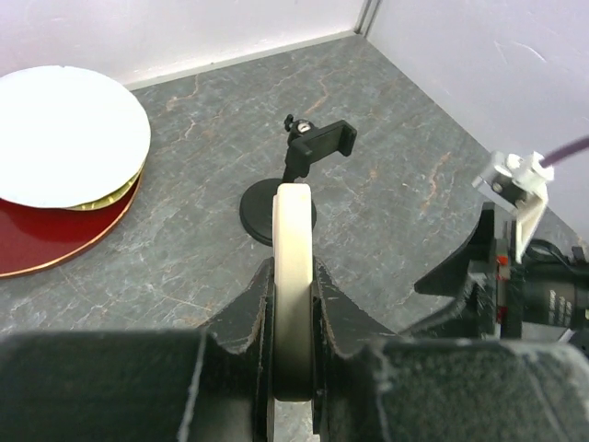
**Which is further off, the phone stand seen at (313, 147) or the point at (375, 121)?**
point at (375, 121)

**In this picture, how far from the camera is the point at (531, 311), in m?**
0.273

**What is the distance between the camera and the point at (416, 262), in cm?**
54.0

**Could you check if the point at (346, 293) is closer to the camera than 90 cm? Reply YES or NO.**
YES

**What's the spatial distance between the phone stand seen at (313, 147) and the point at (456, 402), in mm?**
346

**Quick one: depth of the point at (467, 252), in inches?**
13.9

